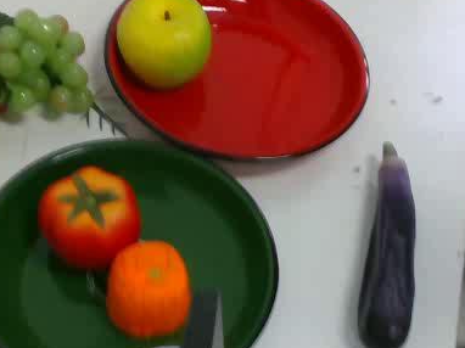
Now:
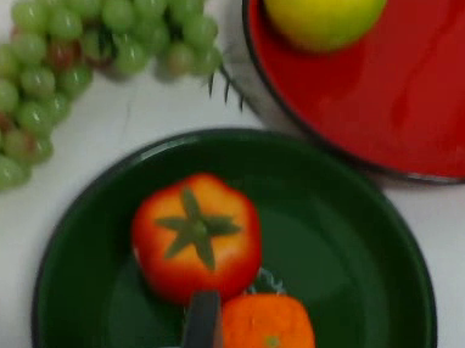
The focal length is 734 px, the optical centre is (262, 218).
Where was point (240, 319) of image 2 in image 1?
[129, 261]
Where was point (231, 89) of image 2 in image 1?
[104, 120]
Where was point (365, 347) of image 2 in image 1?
[229, 282]
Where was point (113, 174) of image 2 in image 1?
[19, 178]
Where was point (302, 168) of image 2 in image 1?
[165, 163]
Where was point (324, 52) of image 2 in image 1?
[172, 86]
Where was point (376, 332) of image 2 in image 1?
[236, 270]
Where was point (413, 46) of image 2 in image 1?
[239, 78]
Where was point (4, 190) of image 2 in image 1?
out of view
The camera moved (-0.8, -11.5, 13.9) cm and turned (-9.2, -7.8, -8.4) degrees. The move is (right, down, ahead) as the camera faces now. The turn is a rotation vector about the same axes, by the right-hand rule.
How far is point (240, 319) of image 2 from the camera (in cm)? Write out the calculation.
Match in image 1: (129, 261)
Lens distortion: small
Corrected for the turn = (129, 261) rotated by (9.2, 7.8, 8.4) degrees = (234, 131)
Shift in y = 131 − 319 = -188 px
Pixels from centre = 131 − 218 = -87 px
Depth = (focal length × move down − pixels from centre × move ahead) / shift = (734 × (-11.5) − (-87) × 13.9) / (-188) = (-8441 − (-1209.3)) / (-188) = -7231.7 / (-188) = 38.5 cm
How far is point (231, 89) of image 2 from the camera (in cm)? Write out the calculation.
Match in image 1: (104, 120)
Lens distortion: small
Corrected for the turn = (104, 120) rotated by (9.2, 7.8, 8.4) degrees = (227, -16)
Shift in y = -16 − 89 = -105 px
Pixels from centre = -16 − 218 = -234 px
Depth = (focal length × move down − pixels from centre × move ahead) / shift = (734 × (-11.5) − (-234) × 13.9) / (-105) = (-8441 − (-3252.6)) / (-105) = -5188.4 / (-105) = 49.4 cm
